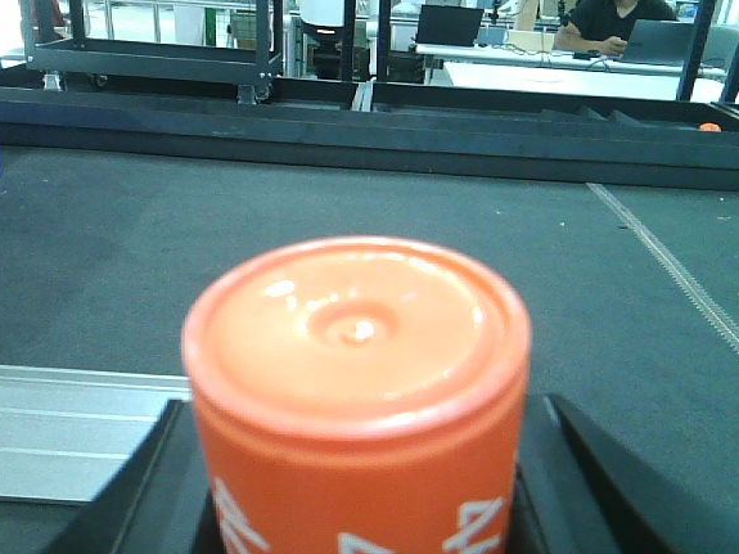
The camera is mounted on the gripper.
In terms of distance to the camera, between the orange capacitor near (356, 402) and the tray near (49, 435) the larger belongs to the tray.
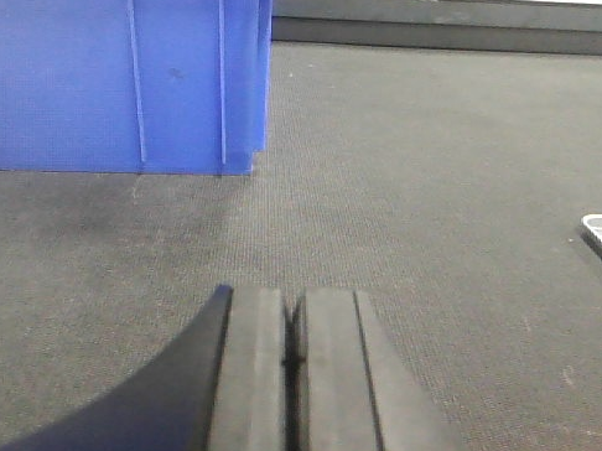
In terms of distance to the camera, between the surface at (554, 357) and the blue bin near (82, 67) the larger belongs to the blue bin near (82, 67).
